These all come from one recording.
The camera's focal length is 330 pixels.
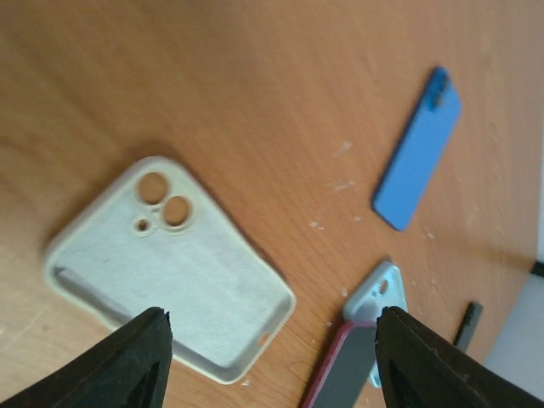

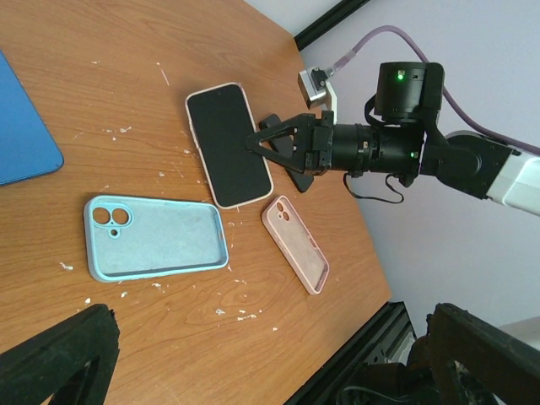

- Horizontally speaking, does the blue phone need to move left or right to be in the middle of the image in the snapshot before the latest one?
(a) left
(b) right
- a
